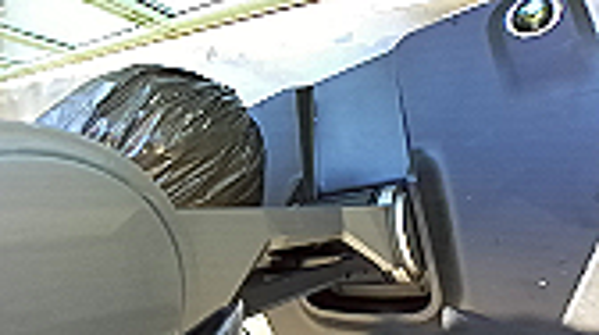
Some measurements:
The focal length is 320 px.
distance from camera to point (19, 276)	12 centimetres
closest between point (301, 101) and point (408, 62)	point (408, 62)
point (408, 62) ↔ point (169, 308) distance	46 centimetres
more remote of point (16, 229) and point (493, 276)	point (493, 276)
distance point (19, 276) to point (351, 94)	52 centimetres
